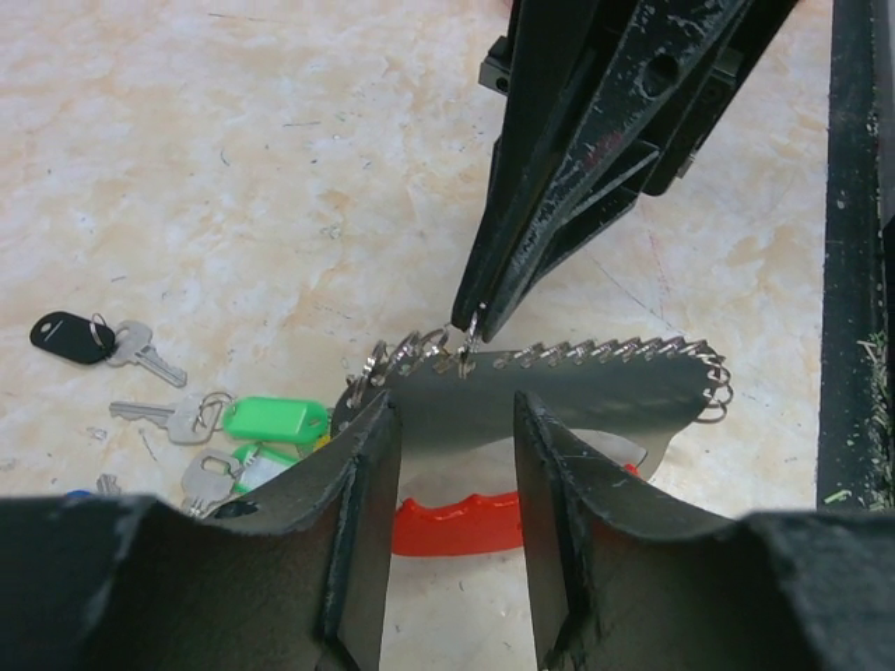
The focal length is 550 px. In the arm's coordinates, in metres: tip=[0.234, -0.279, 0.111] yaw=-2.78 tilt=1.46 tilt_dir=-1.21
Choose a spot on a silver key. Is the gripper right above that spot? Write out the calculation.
Silver key: at (134, 348)
Going straight down, the gripper lands at: (461, 438)
Gap right in the image ≈ -0.166 m
Gap up in the image ≈ 0.078 m
Image right, in the arm's axes = (cos(yaw), sin(yaw)) = (cos(-2.78), sin(-2.78)) = (-0.935, -0.354)
Image up, in the arm's axes = (-sin(yaw), cos(yaw)) = (0.354, -0.935)
Move = gap right × image right + gap up × image up = -0.166 × (-0.935, -0.354) + 0.078 × (0.354, -0.935) = (0.183, -0.014) m
Target = tip + move = (0.234, -0.279) + (0.183, -0.014) = (0.417, -0.293) m
Length of the move = √(0.183² + (-0.014)²) = 0.184 m
Lined up (within 0.02 m)? 0.184 ≥ 0.02, so no
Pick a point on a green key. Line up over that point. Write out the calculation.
Green key: at (274, 420)
Going straight down, the gripper lands at: (461, 438)
Gap right in the image ≈ -0.087 m
Gap up in the image ≈ 0.037 m
Image right, in the arm's axes = (cos(yaw), sin(yaw)) = (cos(-2.78), sin(-2.78)) = (-0.935, -0.354)
Image up, in the arm's axes = (-sin(yaw), cos(yaw)) = (0.354, -0.935)
Move = gap right × image right + gap up × image up = -0.087 × (-0.935, -0.354) + 0.037 × (0.354, -0.935) = (0.094, -0.004) m
Target = tip + move = (0.234, -0.279) + (0.094, -0.004) = (0.328, -0.283) m
Length of the move = √(0.094² + (-0.004)²) = 0.094 m
Lined up to begin with (within 0.02 m)? 0.094 ≥ 0.02, so no
